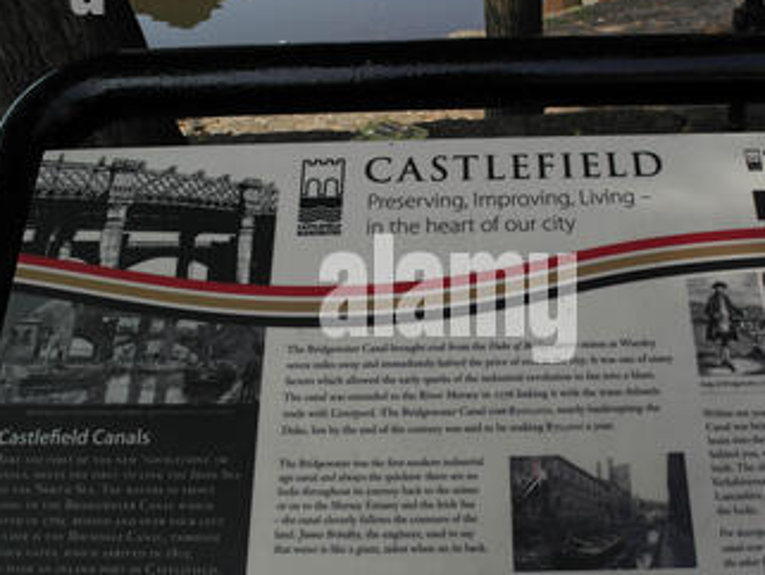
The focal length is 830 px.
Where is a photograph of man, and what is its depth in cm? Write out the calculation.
Position in the image: (723, 323)
Edge pixels: (718, 282), (728, 368)
Size in pixels = √((728 − 718)² + (368 − 282)²) = 87 px
Physical size ≈ 7.8 cm
Distance from the camera = focal length × physical size / size in pixels = 830 × 7.8 / 87 = 74.4 cm
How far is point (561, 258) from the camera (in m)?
0.758
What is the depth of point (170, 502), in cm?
70.6
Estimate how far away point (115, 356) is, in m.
0.746
